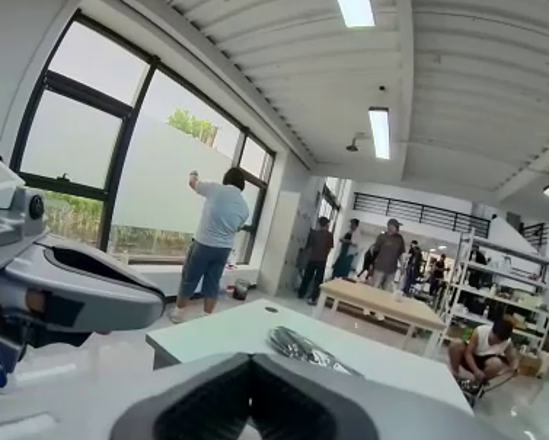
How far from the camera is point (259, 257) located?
12.129 feet

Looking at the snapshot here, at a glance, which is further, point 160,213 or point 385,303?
point 160,213

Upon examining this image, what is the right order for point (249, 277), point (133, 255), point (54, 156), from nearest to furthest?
1. point (54, 156)
2. point (133, 255)
3. point (249, 277)

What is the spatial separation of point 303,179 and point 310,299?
2.30 meters

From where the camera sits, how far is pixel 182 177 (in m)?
2.45

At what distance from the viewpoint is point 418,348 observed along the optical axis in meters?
2.54

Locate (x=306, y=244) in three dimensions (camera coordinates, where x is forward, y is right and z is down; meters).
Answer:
(4.133, 0.611, 0.450)

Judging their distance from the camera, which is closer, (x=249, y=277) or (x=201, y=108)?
(x=201, y=108)

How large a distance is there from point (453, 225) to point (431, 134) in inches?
116.50

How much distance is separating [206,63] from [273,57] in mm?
680

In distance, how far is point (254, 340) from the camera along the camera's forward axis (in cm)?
55.1

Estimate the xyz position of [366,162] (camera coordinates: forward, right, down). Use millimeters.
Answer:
(4106, 1767, -1119)

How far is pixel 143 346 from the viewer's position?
4.518ft

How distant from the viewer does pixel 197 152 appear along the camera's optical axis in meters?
2.55

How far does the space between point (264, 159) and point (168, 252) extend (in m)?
2.22

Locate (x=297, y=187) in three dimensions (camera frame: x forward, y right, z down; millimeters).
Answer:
(4235, 450, -632)

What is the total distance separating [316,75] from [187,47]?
1.32 m

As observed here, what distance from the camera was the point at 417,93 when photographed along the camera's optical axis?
196.3 cm

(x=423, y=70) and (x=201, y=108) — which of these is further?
(x=201, y=108)

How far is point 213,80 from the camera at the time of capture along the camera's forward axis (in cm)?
214.9

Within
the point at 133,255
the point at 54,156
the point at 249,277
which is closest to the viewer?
the point at 54,156

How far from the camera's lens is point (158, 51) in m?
1.71

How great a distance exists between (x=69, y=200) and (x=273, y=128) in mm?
2732
